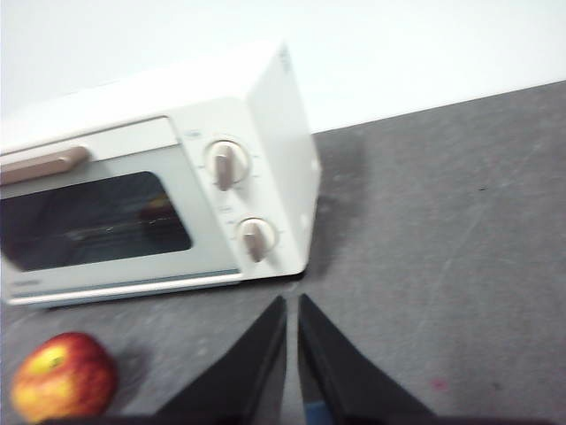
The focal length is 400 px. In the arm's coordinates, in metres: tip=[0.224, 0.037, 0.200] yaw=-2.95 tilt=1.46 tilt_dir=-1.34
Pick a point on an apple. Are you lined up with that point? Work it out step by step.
Apple: pixel (65, 376)
Where the gripper would land if lowered straight down: below the image
Offset right in the image ~ -0.216 m
Offset up in the image ~ 0.114 m
Image right, in the arm's axes = (cos(yaw), sin(yaw)) = (cos(-2.95), sin(-2.95)) = (-0.982, -0.190)
Image up, in the arm's axes = (-sin(yaw), cos(yaw)) = (0.190, -0.982)
Move = offset right * image right + offset up * image up = -0.216 * (-0.982, -0.190) + 0.114 * (0.190, -0.982) = (0.234, -0.071) m
New position = tip + move = (0.224, 0.037) + (0.234, -0.071) = (0.458, -0.034) m
Length of the move = sqrt(0.234**2 + (-0.071)**2) = 0.245 m
Lined up (within 0.02 m)? 0.245 >= 0.02, so no
